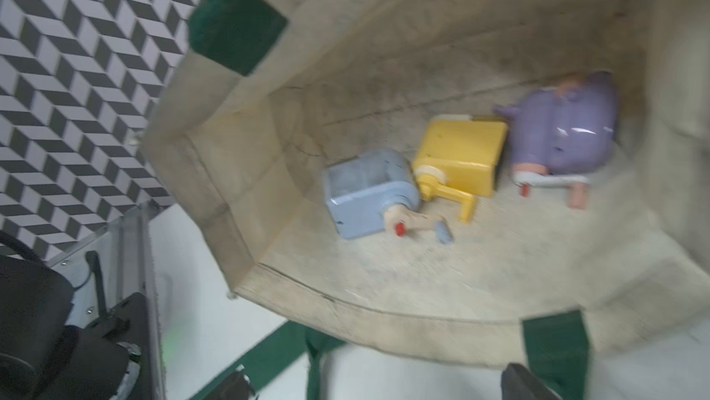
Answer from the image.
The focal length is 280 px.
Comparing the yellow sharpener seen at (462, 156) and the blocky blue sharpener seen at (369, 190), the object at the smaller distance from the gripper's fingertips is the blocky blue sharpener.
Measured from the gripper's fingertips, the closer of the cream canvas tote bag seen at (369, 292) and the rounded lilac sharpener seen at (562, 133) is the cream canvas tote bag.
